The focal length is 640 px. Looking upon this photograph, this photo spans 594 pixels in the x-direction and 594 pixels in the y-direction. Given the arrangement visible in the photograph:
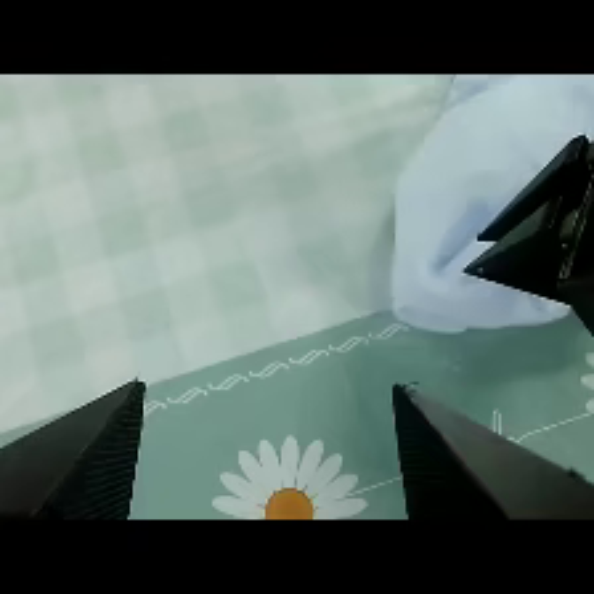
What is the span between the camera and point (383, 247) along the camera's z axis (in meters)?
0.539

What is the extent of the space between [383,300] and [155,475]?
0.230 metres

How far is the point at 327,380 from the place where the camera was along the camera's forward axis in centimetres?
51.2

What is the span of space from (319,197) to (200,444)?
0.753 ft

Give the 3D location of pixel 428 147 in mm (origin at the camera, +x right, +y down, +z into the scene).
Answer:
(134, -141, 562)

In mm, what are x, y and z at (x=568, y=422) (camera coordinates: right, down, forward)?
(233, 92, 507)

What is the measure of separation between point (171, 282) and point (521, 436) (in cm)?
30.8

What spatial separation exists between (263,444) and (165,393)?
0.287 feet

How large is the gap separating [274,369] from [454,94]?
0.298m

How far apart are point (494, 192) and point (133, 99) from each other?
1.077 feet

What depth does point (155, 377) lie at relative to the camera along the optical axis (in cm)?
51.0

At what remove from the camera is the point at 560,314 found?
20.60 inches

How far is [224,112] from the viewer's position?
0.567 metres

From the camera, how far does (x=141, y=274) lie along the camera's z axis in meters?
0.530

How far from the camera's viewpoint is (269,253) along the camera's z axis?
21.11 inches

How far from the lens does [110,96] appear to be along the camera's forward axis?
1.865 feet

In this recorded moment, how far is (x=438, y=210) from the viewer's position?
548mm

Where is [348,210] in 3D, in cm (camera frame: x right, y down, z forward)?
(6.2, -8.3, 54.6)
